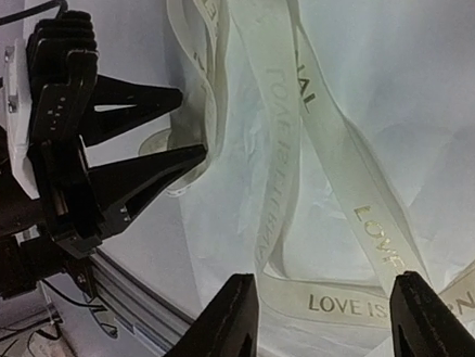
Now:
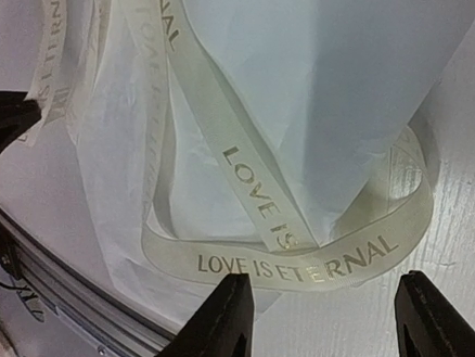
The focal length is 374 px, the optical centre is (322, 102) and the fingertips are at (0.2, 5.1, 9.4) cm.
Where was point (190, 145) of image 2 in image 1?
[314, 198]
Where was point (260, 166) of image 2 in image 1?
[391, 223]
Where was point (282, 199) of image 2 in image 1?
[408, 252]
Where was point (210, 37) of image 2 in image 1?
[350, 104]
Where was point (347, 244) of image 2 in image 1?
[459, 289]
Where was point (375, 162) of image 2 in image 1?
out of view
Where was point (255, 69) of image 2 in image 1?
[393, 137]
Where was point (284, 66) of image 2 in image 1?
[423, 136]
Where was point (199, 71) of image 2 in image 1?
[335, 134]
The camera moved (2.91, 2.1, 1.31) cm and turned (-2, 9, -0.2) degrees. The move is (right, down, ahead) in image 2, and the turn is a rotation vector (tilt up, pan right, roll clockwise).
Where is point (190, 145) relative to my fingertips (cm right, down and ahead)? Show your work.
Same point in image 1: (314, 198)
Lens distortion: too large to triangulate
Depth ≈ 16.4 cm
Right of the camera ≈ -6.1 cm
Down from the camera ≈ 2.0 cm
Offset = (right, down, depth) − fingertips = (-6.1, 2.0, 16.4) − (0.2, 5.1, 9.4) = (-6.3, -3.1, 7.0) cm
Between the fingers? no
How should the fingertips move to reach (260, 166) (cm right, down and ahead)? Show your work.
Same point in image 1: (391, 223)
Lens distortion: small
Corrected for the turn = (391, 223) rotated by (2, -9, 0.2) degrees = (331, 207)
Shift in x = 331 − 260 = 71 px
Pixels from centre = 331 − 322 = 9 px
Depth = (focal length × move right − pixels from centre × move ahead) ÷ shift = (374 × 2.91 − 9 × 1.31) ÷ 71 = (1088.34 − 11.79) ÷ 71 = 1076.55 ÷ 71 = 15.2 cm
Right of the camera = (x − centre x) × depth ÷ focal length = (260 − 322) × 15.2 ÷ 374 = -2.5 cm
Down from the camera = (y − centre y) × depth ÷ focal length = (166 − 102) × 15.2 ÷ 374 = 2.6 cm
Offset = (right, down, depth) − fingertips = (-2.5, 2.6, 15.2) − (0.2, 5.1, 9.4) = (-2.7, -2.5, 5.8) cm
Between the fingers? no
